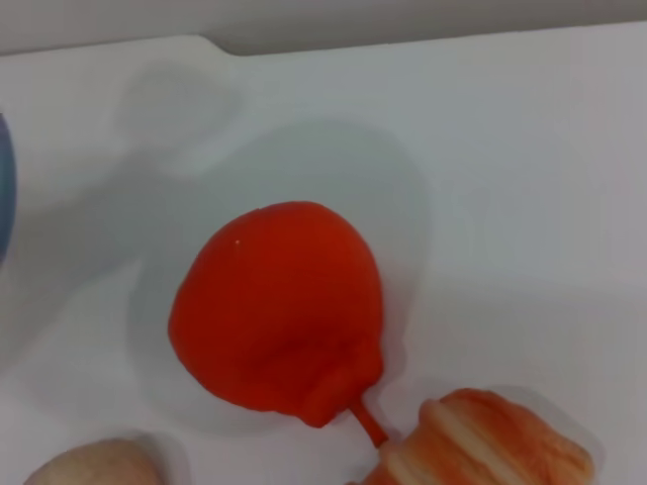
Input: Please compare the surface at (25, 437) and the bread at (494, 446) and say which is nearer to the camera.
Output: The bread at (494, 446).
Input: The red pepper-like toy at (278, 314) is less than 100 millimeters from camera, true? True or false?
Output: False.
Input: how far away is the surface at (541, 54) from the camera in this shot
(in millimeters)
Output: Estimated at 289 millimeters.
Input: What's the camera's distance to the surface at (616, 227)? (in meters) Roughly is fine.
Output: 0.23 meters.
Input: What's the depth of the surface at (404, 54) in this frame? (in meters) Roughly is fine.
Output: Depth: 0.33 meters.
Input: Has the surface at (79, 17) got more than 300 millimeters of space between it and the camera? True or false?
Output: True.
